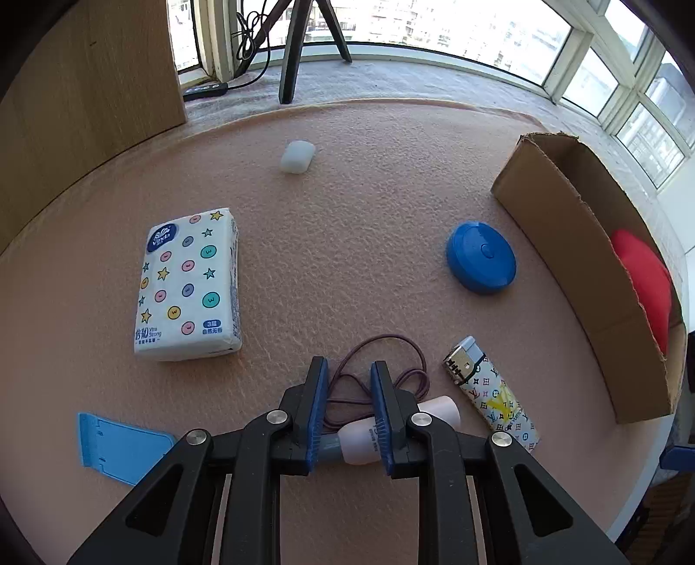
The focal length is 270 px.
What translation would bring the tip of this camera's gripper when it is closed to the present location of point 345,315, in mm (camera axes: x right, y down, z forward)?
(-2, -25, 9)

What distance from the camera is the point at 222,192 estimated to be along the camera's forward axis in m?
0.165

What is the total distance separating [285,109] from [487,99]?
35.5 cm

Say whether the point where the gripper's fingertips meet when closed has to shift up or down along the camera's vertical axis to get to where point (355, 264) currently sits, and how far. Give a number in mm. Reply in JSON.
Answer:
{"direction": "up", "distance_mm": 53}

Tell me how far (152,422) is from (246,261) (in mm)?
108

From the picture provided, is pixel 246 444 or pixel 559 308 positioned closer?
pixel 246 444

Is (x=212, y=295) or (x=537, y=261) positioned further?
(x=537, y=261)

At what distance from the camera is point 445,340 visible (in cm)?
14.0

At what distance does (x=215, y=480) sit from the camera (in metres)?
0.062

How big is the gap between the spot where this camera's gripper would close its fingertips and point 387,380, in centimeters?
3.0

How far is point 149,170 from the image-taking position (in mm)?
171

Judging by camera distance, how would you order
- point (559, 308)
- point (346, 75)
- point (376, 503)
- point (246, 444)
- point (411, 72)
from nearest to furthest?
1. point (246, 444)
2. point (376, 503)
3. point (559, 308)
4. point (346, 75)
5. point (411, 72)

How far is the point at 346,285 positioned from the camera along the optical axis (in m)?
0.146

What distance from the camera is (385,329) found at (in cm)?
13.9

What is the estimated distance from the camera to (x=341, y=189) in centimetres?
17.5

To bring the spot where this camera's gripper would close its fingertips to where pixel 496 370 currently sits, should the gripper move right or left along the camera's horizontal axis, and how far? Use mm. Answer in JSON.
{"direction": "right", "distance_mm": 80}

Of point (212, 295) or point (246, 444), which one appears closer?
point (246, 444)

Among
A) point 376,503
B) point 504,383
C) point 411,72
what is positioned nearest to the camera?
point 376,503

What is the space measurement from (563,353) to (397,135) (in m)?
0.230

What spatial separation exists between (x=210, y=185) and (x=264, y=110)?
4.74 inches

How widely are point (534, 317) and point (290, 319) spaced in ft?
0.525

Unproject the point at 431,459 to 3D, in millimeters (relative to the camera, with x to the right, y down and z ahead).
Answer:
(23, 45, 62)

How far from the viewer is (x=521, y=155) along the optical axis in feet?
0.481

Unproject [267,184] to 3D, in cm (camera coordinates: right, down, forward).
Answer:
(-5.7, -7.9, 17.0)

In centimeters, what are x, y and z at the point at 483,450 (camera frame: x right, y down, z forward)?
(4.3, 4.9, 6.6)

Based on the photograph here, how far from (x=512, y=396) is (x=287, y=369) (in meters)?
0.122

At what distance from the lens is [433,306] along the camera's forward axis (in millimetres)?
147
